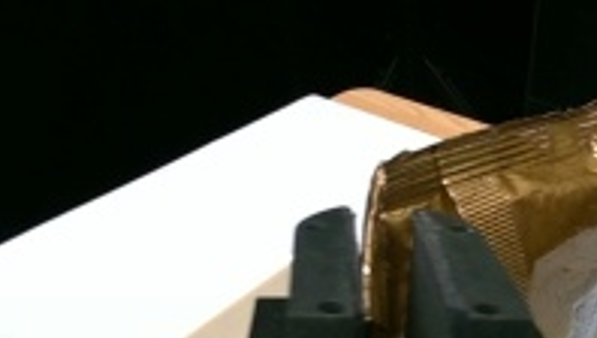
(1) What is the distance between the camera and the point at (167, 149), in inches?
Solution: 51.8 inches
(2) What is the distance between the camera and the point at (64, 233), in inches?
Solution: 18.6 inches
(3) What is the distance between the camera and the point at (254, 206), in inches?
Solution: 18.2 inches
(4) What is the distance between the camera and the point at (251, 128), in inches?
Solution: 22.3 inches
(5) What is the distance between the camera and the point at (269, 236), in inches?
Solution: 16.8 inches
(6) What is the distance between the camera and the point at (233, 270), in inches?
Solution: 15.9 inches
